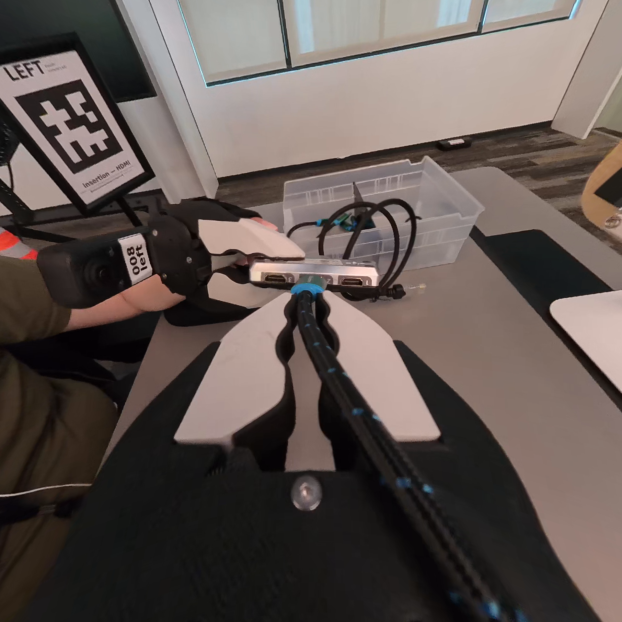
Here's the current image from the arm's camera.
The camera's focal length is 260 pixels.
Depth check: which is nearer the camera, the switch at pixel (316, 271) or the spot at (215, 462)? the spot at (215, 462)
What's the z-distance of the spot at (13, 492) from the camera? 29.5 cm
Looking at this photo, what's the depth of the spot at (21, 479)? 30.5 cm
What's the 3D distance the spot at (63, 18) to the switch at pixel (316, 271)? 144.8 cm
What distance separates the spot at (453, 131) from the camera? 253.6 cm
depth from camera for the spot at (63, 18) 87.5 cm
